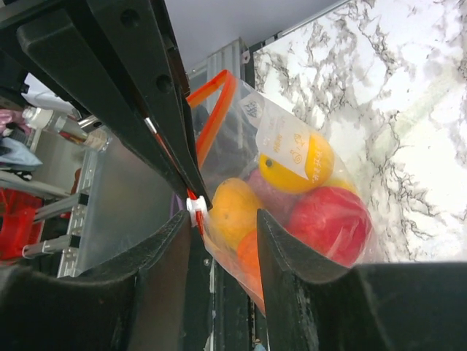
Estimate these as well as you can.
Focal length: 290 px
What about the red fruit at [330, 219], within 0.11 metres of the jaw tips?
no
